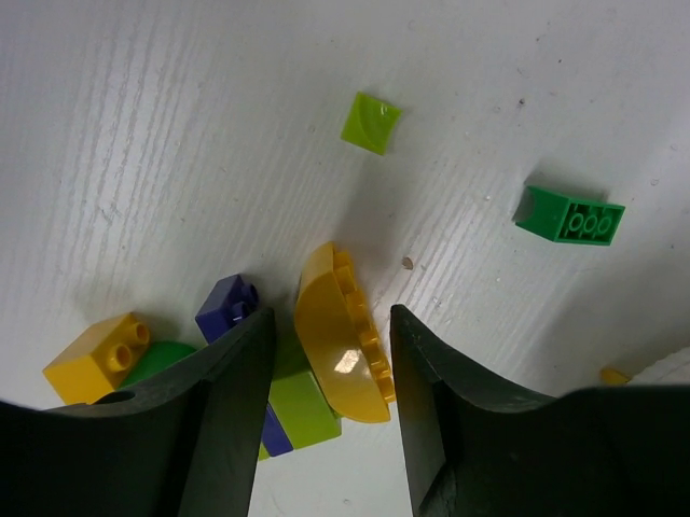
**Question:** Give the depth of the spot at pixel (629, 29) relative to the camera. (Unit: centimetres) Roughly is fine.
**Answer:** About 14 centimetres.

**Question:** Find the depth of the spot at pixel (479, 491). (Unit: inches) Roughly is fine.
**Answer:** 2 inches from the camera.

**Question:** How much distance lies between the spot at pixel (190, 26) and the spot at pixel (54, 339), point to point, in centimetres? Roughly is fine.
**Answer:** 13 centimetres or so.

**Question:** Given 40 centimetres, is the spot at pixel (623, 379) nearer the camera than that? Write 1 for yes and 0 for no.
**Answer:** 1

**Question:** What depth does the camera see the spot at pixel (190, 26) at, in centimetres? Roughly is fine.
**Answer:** 14 centimetres, roughly.

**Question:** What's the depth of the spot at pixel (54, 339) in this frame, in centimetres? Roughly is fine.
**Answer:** Roughly 17 centimetres from the viewpoint.

